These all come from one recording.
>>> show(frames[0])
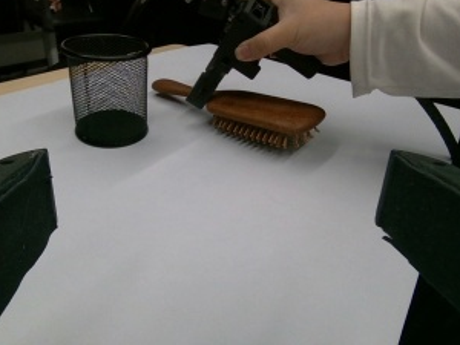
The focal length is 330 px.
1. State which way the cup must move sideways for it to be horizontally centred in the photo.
right
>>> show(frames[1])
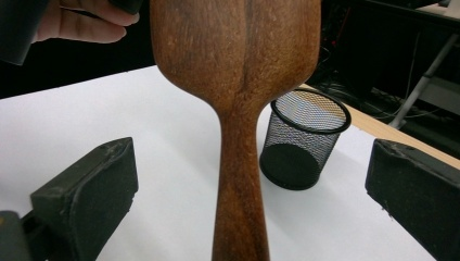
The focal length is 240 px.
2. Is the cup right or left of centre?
right
